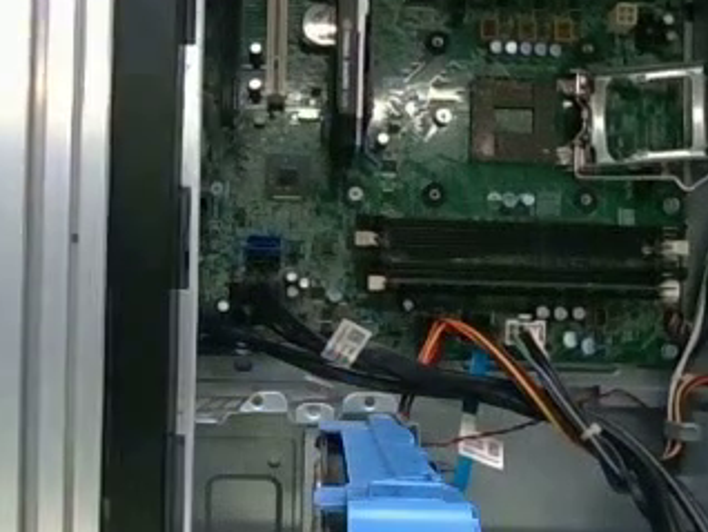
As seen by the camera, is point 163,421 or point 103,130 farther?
point 103,130

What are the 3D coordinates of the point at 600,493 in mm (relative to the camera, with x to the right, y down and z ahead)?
(125, 116, 445)

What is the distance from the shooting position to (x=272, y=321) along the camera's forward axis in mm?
379

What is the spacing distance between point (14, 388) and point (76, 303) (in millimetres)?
52

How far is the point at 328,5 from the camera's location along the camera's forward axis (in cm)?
43.3

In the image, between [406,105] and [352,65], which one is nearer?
[352,65]

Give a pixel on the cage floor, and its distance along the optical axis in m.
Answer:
(252,526), 0.426 m

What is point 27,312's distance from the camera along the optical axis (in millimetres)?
436

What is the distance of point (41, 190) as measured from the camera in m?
0.444

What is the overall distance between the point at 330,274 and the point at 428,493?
29.9 centimetres

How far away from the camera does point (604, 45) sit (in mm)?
448

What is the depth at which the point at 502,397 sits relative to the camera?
1.231 ft

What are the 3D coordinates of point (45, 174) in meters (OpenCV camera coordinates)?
(-0.154, -0.045, 0.441)

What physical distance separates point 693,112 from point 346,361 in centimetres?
20.9

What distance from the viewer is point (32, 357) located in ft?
1.427

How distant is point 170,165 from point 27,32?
0.226 m

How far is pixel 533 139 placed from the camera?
1.438 feet
